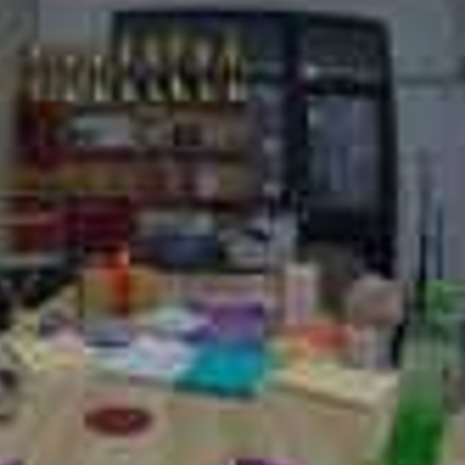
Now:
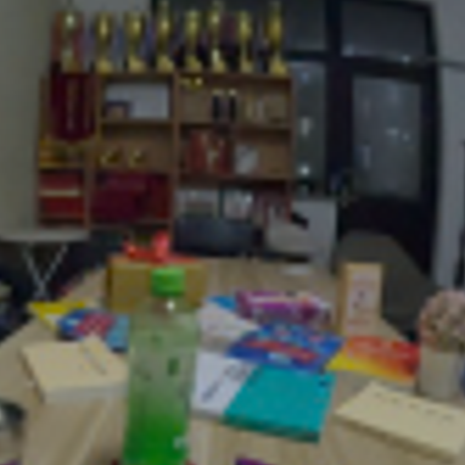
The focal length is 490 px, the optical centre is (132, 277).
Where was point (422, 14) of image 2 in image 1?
[376, 31]
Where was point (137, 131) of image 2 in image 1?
[102, 159]
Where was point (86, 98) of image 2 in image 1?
[54, 128]
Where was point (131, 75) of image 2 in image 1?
[96, 105]
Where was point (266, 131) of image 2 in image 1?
[225, 153]
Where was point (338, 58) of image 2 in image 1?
[295, 80]
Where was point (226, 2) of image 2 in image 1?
[185, 31]
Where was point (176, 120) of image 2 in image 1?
[139, 146]
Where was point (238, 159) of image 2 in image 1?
[199, 181]
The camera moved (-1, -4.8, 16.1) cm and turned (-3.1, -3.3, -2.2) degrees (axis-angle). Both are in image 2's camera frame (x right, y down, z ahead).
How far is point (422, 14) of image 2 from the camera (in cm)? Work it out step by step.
Match in image 1: (376, 31)
Lens distortion: too large to triangulate
Estimated depth ≈ 298.8 cm
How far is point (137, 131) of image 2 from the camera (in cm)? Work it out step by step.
Match in image 1: (102, 159)
Lens distortion: small
Corrected for the turn = (102, 159) rotated by (3.1, 3.3, 2.2) degrees = (135, 130)
Shift in x = 135 - 137 = -2 px, too small to triangulate
Estimated depth ≈ 344.0 cm
